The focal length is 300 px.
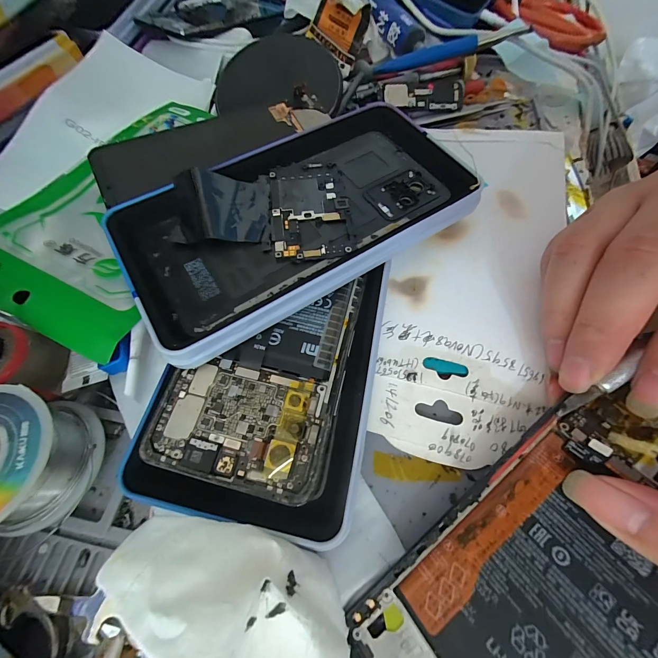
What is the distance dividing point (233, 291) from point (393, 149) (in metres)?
0.14

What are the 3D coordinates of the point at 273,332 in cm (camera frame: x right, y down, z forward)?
(-2.7, 0.2, 14.4)

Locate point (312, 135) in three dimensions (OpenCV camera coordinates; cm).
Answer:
(-1.0, -12.0, 18.3)

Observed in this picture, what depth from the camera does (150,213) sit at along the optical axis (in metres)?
0.16

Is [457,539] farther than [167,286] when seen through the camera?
No

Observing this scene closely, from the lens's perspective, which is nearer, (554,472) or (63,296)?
(554,472)

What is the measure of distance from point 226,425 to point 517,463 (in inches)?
4.81

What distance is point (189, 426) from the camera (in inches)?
5.01

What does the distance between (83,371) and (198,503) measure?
8.7 cm

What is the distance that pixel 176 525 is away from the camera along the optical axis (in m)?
0.10

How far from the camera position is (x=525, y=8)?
1.051 ft

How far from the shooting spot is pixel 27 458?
107 mm

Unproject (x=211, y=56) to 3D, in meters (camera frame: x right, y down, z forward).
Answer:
(-0.098, -0.227, 0.247)

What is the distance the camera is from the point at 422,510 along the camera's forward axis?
0.13m

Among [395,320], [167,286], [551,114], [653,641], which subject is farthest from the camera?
[551,114]

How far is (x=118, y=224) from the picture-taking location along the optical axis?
0.15 meters

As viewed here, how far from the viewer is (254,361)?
0.14 metres

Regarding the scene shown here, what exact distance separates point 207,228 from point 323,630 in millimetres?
172

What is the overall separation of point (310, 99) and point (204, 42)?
0.388 feet

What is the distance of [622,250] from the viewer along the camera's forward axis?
0.11 m

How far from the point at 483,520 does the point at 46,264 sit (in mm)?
230

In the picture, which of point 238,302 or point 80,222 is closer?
point 238,302

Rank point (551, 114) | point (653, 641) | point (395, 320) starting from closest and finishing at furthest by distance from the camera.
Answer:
point (653, 641) < point (395, 320) < point (551, 114)
